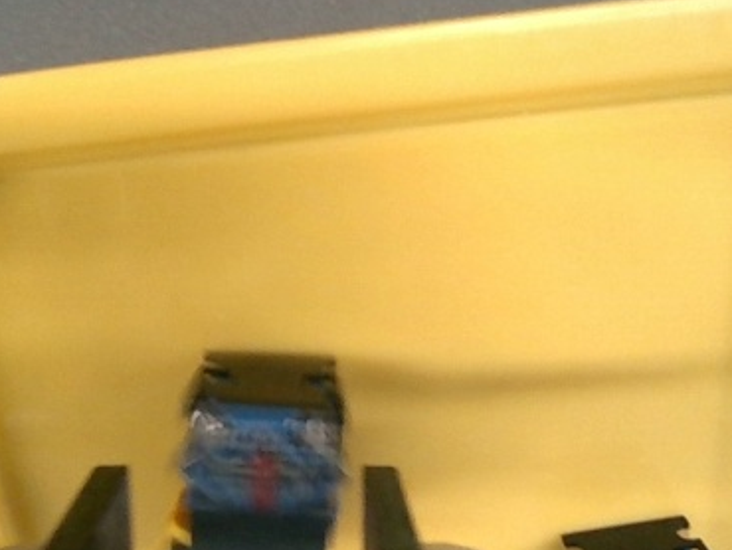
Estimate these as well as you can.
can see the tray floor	yes
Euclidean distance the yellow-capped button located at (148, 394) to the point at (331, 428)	not found
